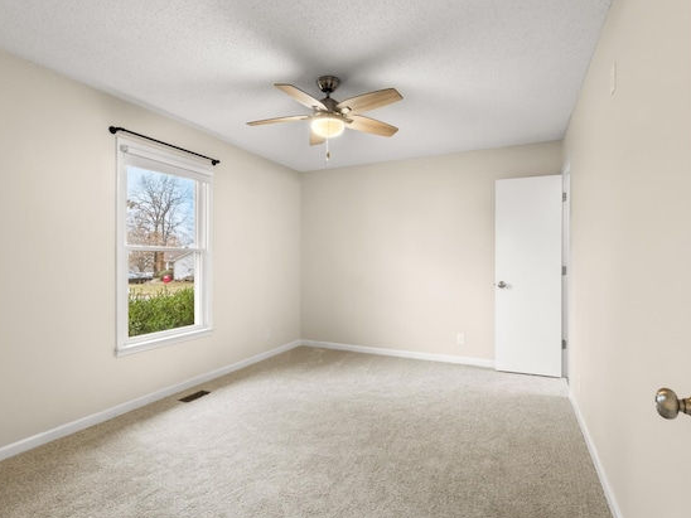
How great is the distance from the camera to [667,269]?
4.35 feet

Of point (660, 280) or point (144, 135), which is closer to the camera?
point (660, 280)

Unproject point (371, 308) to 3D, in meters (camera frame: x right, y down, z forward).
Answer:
(0.34, 0.67, 5.46)

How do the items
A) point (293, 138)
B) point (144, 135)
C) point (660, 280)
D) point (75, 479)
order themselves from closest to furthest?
1. point (660, 280)
2. point (75, 479)
3. point (144, 135)
4. point (293, 138)

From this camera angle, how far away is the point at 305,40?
241cm

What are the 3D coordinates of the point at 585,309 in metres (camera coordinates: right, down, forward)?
(1.65, 0.35, 2.84)

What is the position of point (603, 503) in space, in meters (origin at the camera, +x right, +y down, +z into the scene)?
(1.32, 1.25, 2.12)

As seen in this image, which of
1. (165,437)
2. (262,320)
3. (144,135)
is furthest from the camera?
(262,320)

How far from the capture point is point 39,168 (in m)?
2.66

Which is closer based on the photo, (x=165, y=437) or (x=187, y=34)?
(x=187, y=34)

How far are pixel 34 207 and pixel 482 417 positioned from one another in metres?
3.63

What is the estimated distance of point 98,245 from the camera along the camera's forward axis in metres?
3.06

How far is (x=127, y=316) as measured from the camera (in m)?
3.35

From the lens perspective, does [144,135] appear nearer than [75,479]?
No

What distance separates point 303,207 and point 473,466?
4202 mm

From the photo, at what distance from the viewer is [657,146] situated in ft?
4.67

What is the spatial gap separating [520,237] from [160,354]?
153 inches

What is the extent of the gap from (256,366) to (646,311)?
157 inches

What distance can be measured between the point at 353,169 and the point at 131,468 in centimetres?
426

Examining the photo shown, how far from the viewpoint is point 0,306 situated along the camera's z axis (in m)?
2.44

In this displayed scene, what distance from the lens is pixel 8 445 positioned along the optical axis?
2462 mm

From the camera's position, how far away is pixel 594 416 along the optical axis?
258cm

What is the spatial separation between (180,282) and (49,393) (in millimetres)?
1498
